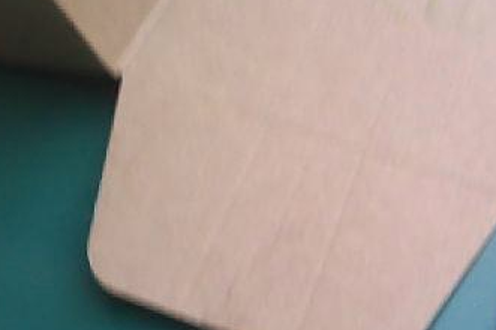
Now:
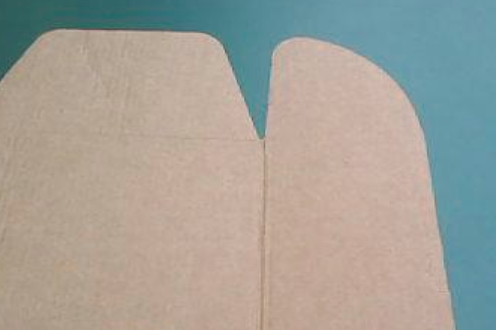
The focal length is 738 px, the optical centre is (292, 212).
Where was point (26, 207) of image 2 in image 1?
out of view
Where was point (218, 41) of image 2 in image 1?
out of view
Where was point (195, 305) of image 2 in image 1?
out of view
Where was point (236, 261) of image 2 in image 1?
out of view
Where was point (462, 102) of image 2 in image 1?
out of view
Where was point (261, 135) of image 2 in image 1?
out of view
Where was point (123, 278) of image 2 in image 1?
out of view
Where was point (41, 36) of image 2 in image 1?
out of view
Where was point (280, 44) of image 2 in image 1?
out of view
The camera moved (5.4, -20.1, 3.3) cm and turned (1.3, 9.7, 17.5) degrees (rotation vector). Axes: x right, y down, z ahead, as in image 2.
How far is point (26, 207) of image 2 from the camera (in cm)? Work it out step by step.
Match in image 1: out of view, so can't triangulate
Estimated depth ≈ 43.0 cm
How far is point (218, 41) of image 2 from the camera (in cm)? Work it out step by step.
Match in image 1: out of view, so can't triangulate
Estimated depth ≈ 50.6 cm
